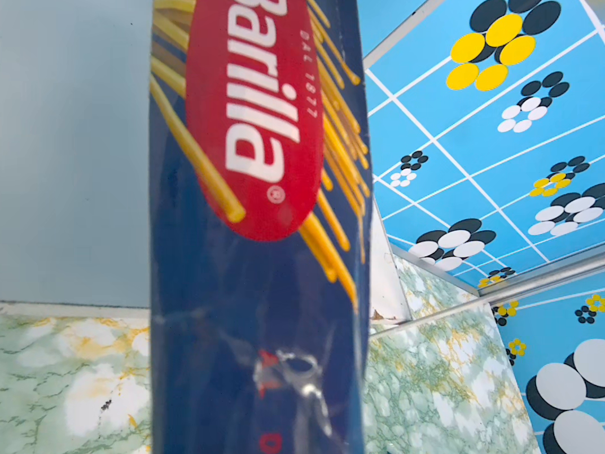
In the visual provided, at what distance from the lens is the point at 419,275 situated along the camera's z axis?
693 millimetres

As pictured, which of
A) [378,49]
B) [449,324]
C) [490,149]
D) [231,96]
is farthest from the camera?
[449,324]

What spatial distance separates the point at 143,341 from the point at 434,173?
0.454m

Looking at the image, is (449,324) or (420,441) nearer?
(420,441)

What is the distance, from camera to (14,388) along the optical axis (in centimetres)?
22.0

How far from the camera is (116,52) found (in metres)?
0.174

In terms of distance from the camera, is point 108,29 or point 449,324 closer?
point 108,29

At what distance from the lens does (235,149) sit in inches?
2.67

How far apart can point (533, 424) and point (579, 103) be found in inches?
23.27

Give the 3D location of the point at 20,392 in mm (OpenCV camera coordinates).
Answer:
(-177, 97, 221)

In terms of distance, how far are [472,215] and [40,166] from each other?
66.5 cm

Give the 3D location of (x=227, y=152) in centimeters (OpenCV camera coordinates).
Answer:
(-1.4, -1.3, 6.7)

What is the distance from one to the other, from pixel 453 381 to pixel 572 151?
35.3cm

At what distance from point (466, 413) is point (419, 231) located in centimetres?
27.4

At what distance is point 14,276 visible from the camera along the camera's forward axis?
0.108m

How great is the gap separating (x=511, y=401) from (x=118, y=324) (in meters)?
0.723

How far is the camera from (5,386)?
0.217m

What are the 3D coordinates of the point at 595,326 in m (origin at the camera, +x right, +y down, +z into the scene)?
(0.542, 0.174, 0.785)

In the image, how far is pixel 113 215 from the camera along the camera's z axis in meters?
0.139

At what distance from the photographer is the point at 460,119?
498 mm

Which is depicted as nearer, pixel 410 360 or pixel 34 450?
pixel 34 450

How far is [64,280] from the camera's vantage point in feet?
0.387

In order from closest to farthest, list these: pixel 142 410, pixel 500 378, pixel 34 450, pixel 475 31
pixel 34 450 → pixel 142 410 → pixel 475 31 → pixel 500 378
